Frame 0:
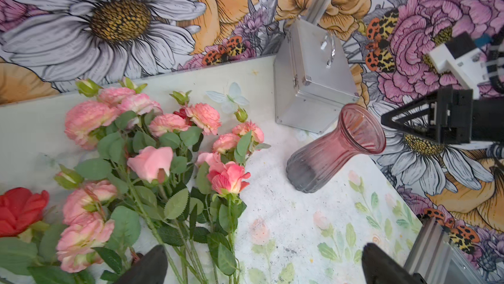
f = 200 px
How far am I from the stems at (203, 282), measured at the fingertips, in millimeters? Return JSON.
{"result_mm": 278}
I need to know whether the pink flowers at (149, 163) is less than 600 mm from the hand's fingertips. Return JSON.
{"result": true}
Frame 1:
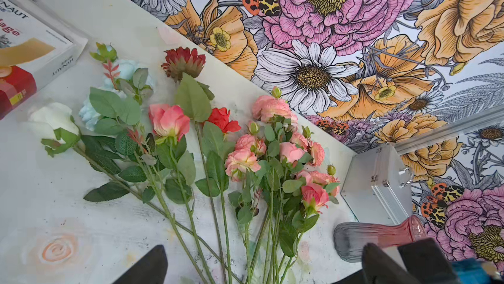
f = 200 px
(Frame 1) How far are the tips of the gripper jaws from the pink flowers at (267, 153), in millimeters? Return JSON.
{"result_mm": 377}
